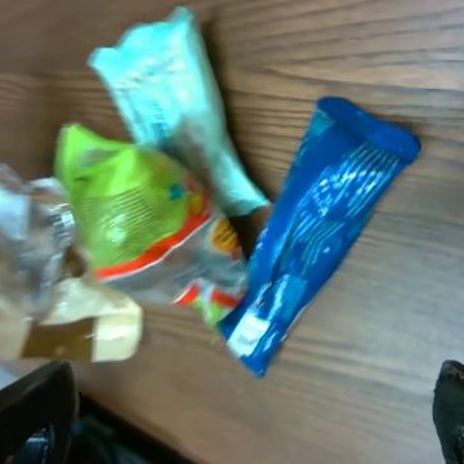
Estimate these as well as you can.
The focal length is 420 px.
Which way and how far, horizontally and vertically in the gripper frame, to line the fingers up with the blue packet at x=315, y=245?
right 31 millimeters, then down 25 millimeters
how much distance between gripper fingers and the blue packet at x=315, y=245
127 millimeters
